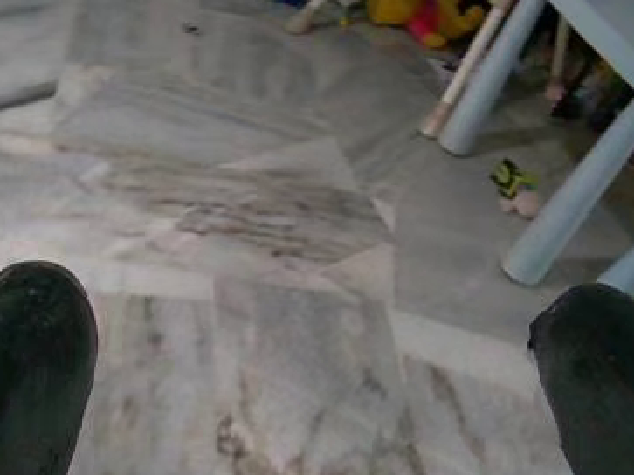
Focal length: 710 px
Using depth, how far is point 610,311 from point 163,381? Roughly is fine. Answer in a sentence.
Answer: The Euclidean distance from point 610,311 to point 163,381 measures 92 centimeters.
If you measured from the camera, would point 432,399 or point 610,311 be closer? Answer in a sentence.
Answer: Between point 610,311 and point 432,399, the nearer to the camera turns out to be point 610,311.
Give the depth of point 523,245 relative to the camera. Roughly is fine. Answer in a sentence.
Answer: Seen from the camera, point 523,245 lies at a depth of 136 centimeters.
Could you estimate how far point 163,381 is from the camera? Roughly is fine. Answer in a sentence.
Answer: The camera depth at point 163,381 is 96 centimeters.
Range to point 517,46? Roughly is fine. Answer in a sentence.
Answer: Looking through the camera, point 517,46 is about 152 centimeters away.
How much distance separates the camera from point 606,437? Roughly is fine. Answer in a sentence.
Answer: Seen from the camera, point 606,437 lies at a depth of 9 centimeters.
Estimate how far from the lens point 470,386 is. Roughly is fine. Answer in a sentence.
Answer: The estimated depth of point 470,386 from the camera is 114 centimeters.
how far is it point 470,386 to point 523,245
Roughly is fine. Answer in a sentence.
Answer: The actual distance between point 470,386 and point 523,245 is close to 34 centimeters.
